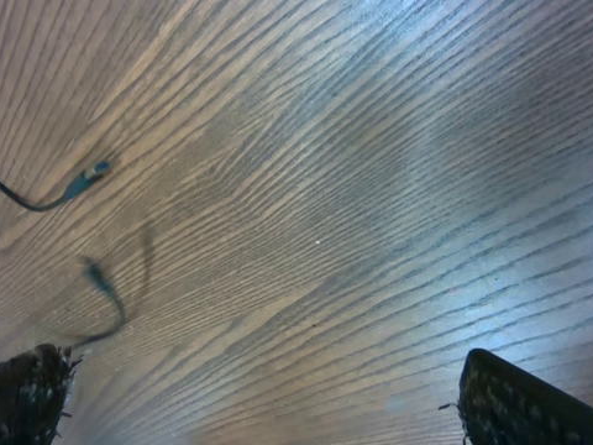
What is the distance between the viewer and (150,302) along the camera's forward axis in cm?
30.4

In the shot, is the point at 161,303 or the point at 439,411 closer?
the point at 439,411

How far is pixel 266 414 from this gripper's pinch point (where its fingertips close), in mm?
244

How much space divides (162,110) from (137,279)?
0.451ft

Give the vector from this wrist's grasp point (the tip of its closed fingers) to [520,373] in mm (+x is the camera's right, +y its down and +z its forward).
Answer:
(52, -4, -12)

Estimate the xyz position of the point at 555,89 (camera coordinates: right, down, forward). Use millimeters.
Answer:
(99, -51, 160)

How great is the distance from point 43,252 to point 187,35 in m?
0.240

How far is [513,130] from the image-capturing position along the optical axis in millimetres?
171

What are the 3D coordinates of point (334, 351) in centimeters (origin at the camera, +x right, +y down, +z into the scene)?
(2.3, 8.2, 25.7)

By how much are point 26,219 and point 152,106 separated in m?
0.180

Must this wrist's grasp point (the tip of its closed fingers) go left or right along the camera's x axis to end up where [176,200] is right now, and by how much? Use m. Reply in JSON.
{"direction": "left", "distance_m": 0.070}

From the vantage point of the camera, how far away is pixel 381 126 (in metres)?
0.189

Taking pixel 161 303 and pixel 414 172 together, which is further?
pixel 161 303

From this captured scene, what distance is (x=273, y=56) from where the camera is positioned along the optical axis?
192mm

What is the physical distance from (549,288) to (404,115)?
0.104 metres

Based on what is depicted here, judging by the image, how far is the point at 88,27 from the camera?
0.726ft

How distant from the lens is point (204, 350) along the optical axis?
304 millimetres

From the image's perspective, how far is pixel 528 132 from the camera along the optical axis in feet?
0.555

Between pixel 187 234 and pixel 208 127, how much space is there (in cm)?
7.6

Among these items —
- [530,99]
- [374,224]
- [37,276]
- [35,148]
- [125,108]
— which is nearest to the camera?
[530,99]

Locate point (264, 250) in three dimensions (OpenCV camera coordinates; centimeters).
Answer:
(-1.9, 1.7, 24.3)

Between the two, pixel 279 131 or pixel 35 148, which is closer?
pixel 279 131

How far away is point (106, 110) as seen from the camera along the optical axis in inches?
9.49

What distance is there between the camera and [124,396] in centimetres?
38.0

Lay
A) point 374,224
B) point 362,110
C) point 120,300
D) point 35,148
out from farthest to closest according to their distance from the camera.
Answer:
point 120,300 → point 35,148 → point 374,224 → point 362,110

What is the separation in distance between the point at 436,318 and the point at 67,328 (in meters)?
0.332

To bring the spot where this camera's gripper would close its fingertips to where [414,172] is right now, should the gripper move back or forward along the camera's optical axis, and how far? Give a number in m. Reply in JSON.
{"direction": "forward", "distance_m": 0.097}
